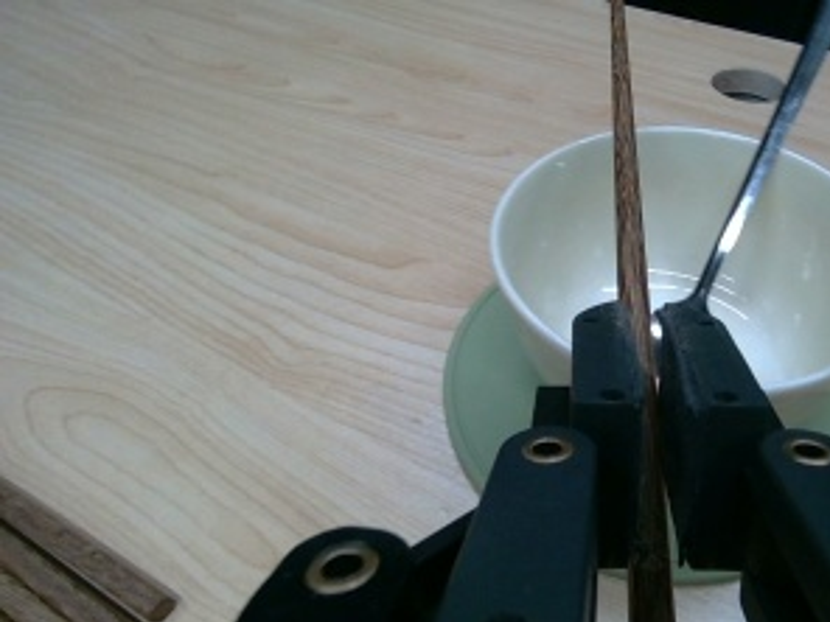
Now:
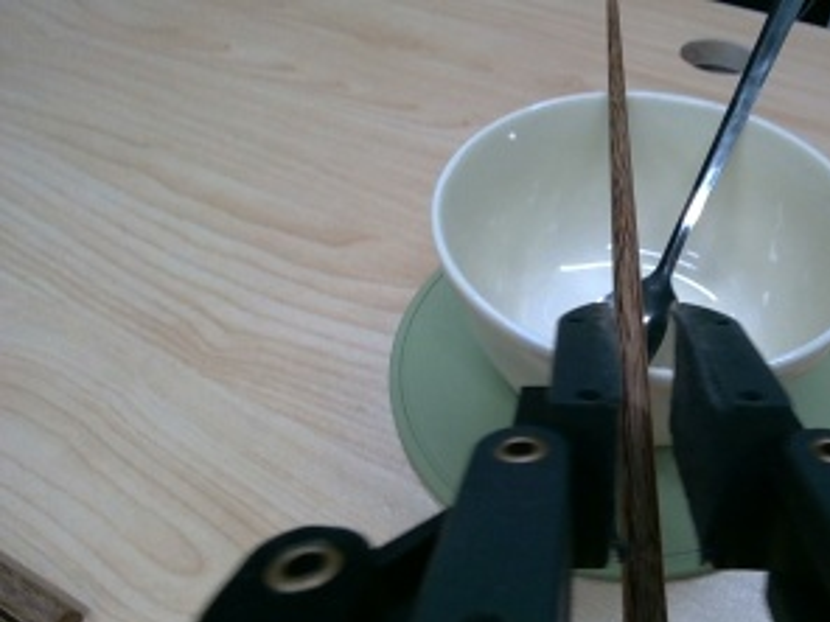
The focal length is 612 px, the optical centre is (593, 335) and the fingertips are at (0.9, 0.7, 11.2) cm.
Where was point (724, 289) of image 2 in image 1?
[758, 312]
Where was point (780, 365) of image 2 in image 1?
[811, 383]
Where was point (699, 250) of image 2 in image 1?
[735, 275]
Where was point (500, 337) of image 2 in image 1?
[554, 353]
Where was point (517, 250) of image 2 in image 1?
[564, 272]
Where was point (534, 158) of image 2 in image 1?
[582, 186]
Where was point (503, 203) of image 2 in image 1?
[552, 228]
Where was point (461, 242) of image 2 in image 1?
[515, 265]
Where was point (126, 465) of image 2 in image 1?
[208, 468]
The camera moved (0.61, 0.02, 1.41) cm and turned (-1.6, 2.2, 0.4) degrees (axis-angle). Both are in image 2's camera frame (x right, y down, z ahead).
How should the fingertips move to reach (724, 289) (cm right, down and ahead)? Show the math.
Same point in image 1: (758, 312)
Lens distortion: small
With the camera's turn undone = (758, 312) rotated by (1.6, -2.2, -0.4) degrees = (733, 294)
Parallax in x = 733 - 724 = 9 px, too small to triangulate
Estimated depth: about 22.4 cm
Right of the camera = (x - centre x) * depth / focal length = (724 - 593) * 22.4 / 612 = 4.8 cm
Down from the camera = (y - centre y) * depth / focal length = (289 - 335) * 22.4 / 612 = -1.7 cm
From the fingertips = (right, down, depth) - fingertips = (4.8, -1.7, 22.4) - (0.9, 0.7, 11.2) = (3.9, -2.4, 11.2) cm
Would the fingertips close on that exact spot? no
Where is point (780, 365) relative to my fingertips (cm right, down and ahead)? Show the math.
Same point in image 1: (811, 383)
Lens distortion: small
With the camera's turn undone = (811, 383) rotated by (1.6, -2.2, -0.4) degrees = (785, 364)
Parallax in x = 785 - 780 = 5 px, too small to triangulate
Estimated depth: about 13.2 cm
Right of the camera = (x - centre x) * depth / focal length = (780 - 593) * 13.2 / 612 = 4.0 cm
Down from the camera = (y - centre y) * depth / focal length = (365 - 335) * 13.2 / 612 = 0.6 cm
From the fingertips = (right, down, depth) - fingertips = (4.0, 0.6, 13.2) - (0.9, 0.7, 11.2) = (3.1, -0.1, 2.0) cm
Would the fingertips close on that exact spot? no
